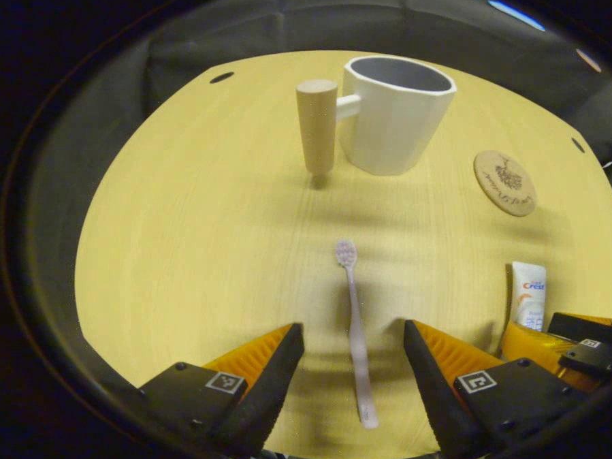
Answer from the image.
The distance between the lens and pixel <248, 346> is 10.9 cm.
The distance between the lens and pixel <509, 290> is 12.8 cm.
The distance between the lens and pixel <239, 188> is 20.4 cm.
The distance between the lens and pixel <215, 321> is 16.0 cm.
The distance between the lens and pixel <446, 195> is 17.3 cm.
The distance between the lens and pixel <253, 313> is 15.9 cm.
